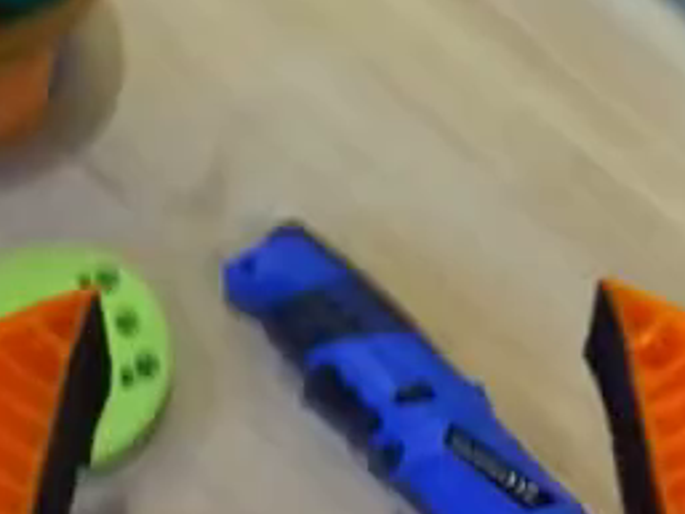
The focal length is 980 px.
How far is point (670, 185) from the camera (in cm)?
52.7
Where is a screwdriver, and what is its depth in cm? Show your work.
Position in the image: (419, 419)
Edge pixels: (392, 489), (486, 395)
Span in the image = sqrt((486 - 392)^2 + (489 - 395)^2) = 133 px
Actual span ≈ 5.4 cm
Depth = focal length * actual span / span in the image = 980 * 5.4 / 133 = 39.8 cm
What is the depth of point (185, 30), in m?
0.466
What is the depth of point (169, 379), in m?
0.381
